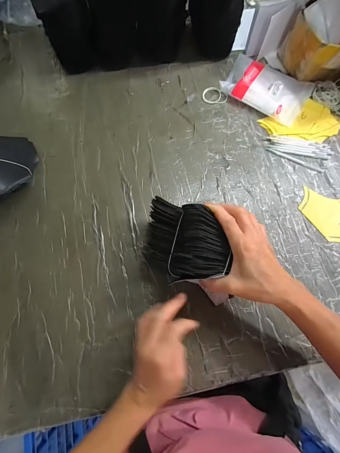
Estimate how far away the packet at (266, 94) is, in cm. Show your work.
Endpoints: (231, 68), (302, 106)
True span ≈ 17.3 cm
Apparent span = √((302 − 231)² + (106 − 68)²) = 81 px
Focal length ≈ 230 px
Distance from the camera = focal length × true span ÷ apparent span = 230 × 17.3 ÷ 81 = 49.1 cm
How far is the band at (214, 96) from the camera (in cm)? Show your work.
Endpoints: (201, 96), (227, 96)
True span ≈ 5.7 cm
Apparent span = 227 − 201 = 26 px
Distance from the camera = focal length × true span ÷ apparent span = 230 × 5.7 ÷ 26 = 50.4 cm
